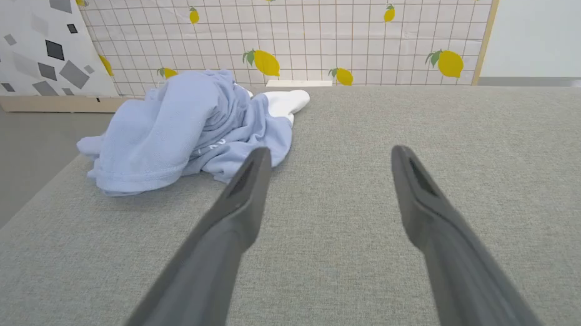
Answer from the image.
Prompt: Tell me the distance from the viewpoint to pixel (265,291).
A) 9.1 in B) 4.5 in C) 18.5 in D) 2.2 in
Response: A) 9.1 in

Prompt: Between pixel (414,123) and pixel (21,156), what's closest to the camera?
A) pixel (414,123) B) pixel (21,156)
Response: A) pixel (414,123)

Prompt: Based on this photo, what's the distance between pixel (21,156) and pixel (74,90)?
A) 11.1 in B) 23.5 in
Response: A) 11.1 in

Prompt: Pixel (414,123) is how far from pixel (241,82)?
A) 3.1 in B) 14.3 in C) 6.7 in D) 30.8 in
Response: D) 30.8 in

Prompt: distance camera pixel (90,94)
A) 73.4 in B) 28.6 in C) 45.8 in
Response: C) 45.8 in

Prompt: Distance of pixel (74,90) from the lens?
A) 45.7 in B) 23.5 in
Response: A) 45.7 in

